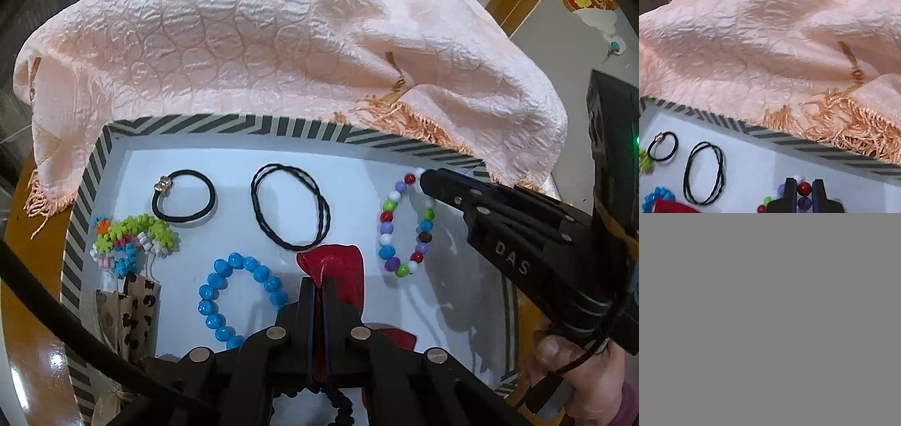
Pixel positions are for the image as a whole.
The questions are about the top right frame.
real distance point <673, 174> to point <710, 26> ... 16.1 cm
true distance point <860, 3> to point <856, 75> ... 7.6 cm
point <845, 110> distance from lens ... 17.8 cm
